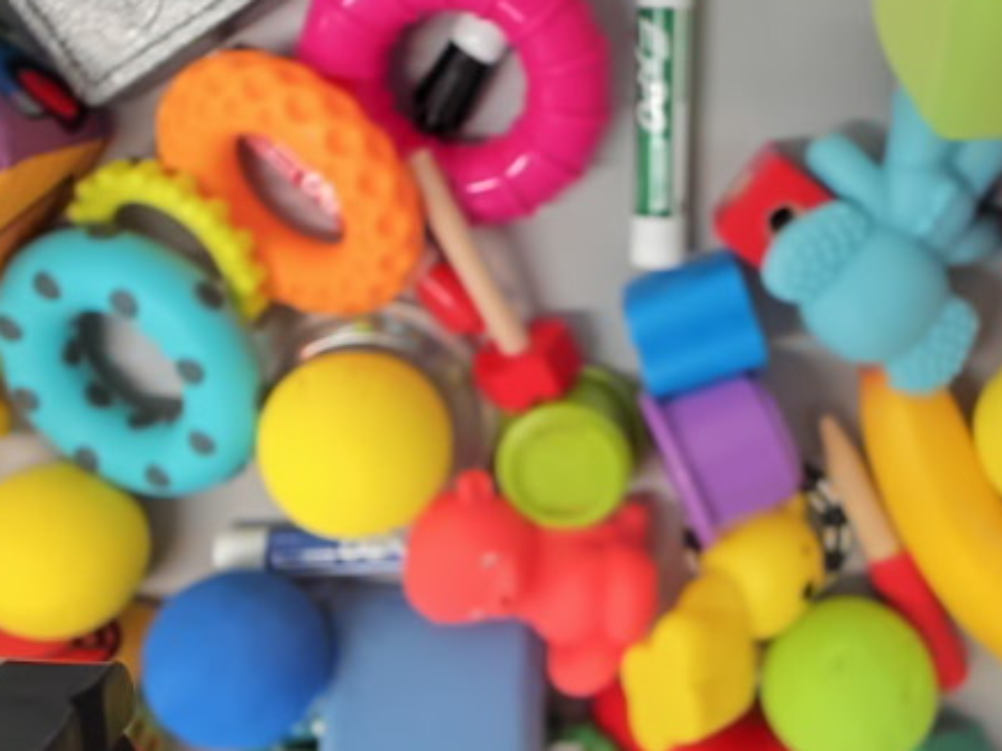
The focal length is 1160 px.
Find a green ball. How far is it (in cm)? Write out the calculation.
Position in the image: (849, 690)
Opposite edges: (786, 747), (915, 632)
Size in pixels = √((915 − 786)² + (747 − 632)²) = 173 px
Physical size ≈ 6.0 cm
Distance = focal length × physical size / size in pixels = 1160 × 6.0 / 173 = 40.2 cm
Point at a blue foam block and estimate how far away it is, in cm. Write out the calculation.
Position in the image: (435, 710)
Opposite edges: (325, 726), (543, 726)
Size in pixels = 543 − 325 = 218 px
Physical size ≈ 7.7 cm
Distance = focal length × physical size / size in pixels = 1160 × 7.7 / 218 = 41.0 cm
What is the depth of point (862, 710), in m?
0.39
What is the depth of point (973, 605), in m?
0.40
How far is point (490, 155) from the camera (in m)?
0.37
